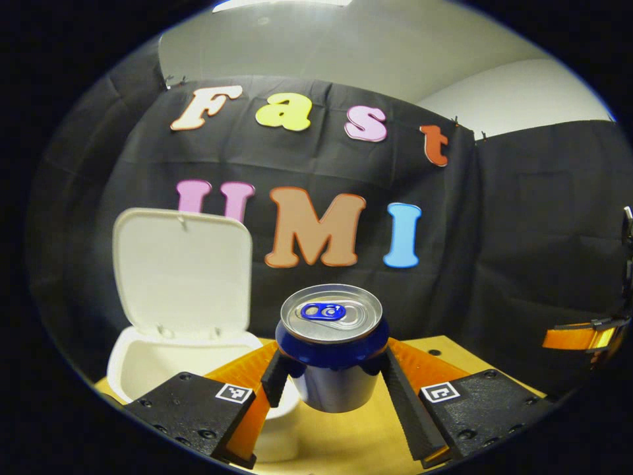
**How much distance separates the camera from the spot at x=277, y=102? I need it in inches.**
27.1

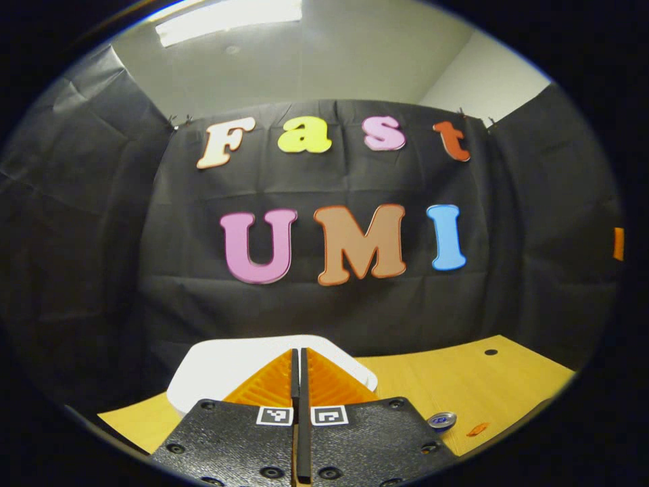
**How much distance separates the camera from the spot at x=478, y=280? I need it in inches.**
26.2

